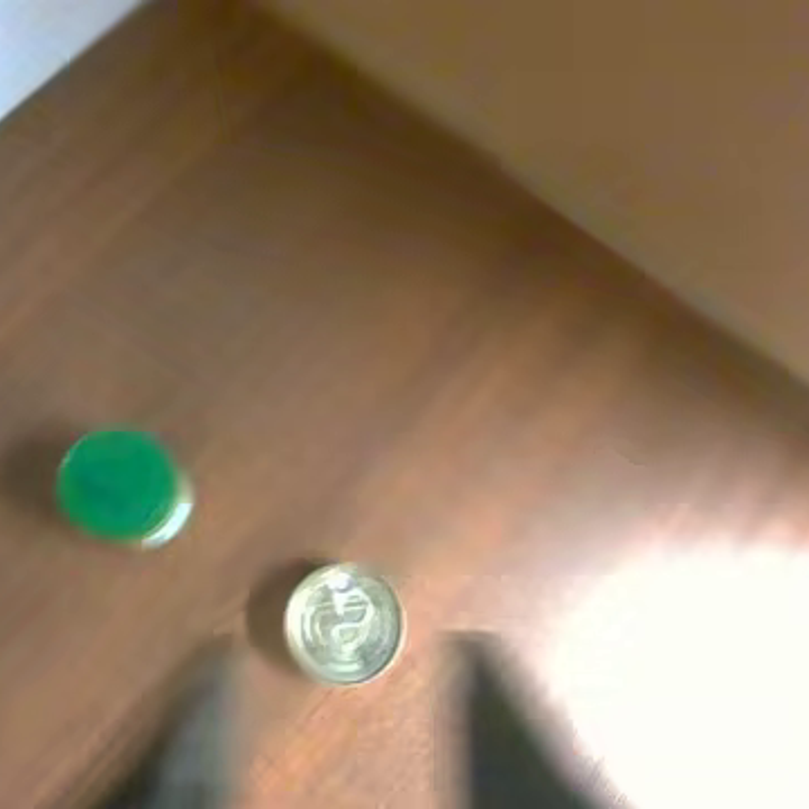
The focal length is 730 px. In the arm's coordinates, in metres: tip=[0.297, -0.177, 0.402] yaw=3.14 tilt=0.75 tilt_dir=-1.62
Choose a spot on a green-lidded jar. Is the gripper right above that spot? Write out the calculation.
Green-lidded jar: pixel (124, 491)
Going straight down, the gripper lands at: (326, 647)
Error right in the image: about -0.121 m
Error up in the image: about 0.087 m
Image right, in the arm's axes = (cos(yaw), sin(yaw)) = (cos(3.14), sin(3.14)) = (-1.000, 0.002)
Image up, in the arm's axes = (-sin(yaw), cos(yaw)) = (-0.002, -1.000)
Move = error right * image right + error up * image up = -0.121 * (-1.000, 0.002) + 0.087 * (-0.002, -1.000) = (0.121, -0.087) m
Goal = tip + move = (0.297, -0.177) + (0.121, -0.087) = (0.418, -0.264) m
Length of the move = sqrt(0.121^2 + (-0.087)^2) = 0.149 m
Lined up (within 0.02 m)? 0.149 >= 0.02, so no
